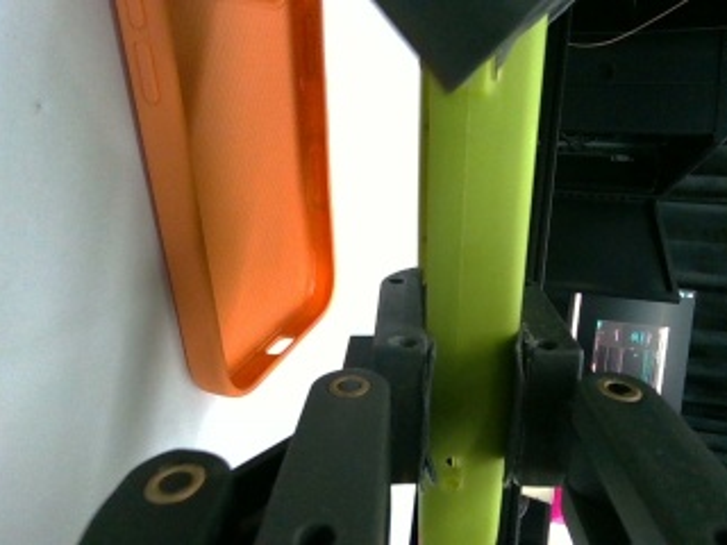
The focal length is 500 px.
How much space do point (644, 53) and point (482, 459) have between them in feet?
4.758

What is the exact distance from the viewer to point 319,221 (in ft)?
0.652

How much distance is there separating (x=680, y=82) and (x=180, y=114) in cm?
140.9

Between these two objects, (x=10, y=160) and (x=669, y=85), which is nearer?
(x=10, y=160)

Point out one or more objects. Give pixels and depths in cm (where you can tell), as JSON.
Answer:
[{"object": "orange case", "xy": [237, 194], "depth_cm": 15.4}, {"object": "green case", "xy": [475, 248]}]

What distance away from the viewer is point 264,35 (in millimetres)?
158

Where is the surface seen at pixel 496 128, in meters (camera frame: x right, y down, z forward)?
(0.017, -0.019, 0.063)

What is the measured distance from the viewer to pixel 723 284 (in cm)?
164.6

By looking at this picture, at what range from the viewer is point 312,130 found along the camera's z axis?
0.616 feet

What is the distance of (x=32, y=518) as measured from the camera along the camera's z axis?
4.12 inches

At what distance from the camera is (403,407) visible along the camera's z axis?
0.072 metres

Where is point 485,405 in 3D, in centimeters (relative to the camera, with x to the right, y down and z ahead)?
(1.9, 2.0, 7.4)

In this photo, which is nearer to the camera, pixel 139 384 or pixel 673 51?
pixel 139 384

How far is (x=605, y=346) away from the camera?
4.904ft

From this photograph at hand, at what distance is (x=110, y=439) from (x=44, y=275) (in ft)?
0.141

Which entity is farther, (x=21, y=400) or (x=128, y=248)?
(x=128, y=248)

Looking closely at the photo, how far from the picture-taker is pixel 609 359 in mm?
1500

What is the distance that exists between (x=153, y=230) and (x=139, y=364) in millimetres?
33
